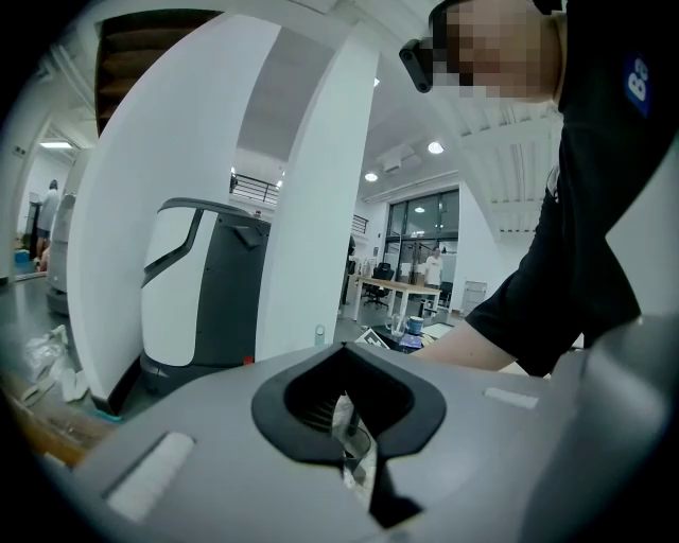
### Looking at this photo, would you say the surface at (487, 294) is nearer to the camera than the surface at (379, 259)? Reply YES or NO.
YES

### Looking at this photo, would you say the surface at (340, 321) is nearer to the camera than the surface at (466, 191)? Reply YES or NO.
YES

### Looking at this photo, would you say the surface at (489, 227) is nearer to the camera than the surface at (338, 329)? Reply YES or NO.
NO

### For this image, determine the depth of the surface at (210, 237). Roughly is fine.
0.6 m

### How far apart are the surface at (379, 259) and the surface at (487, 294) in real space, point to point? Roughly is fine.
4.4 m

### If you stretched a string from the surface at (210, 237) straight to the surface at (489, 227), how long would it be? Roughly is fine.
4.7 m

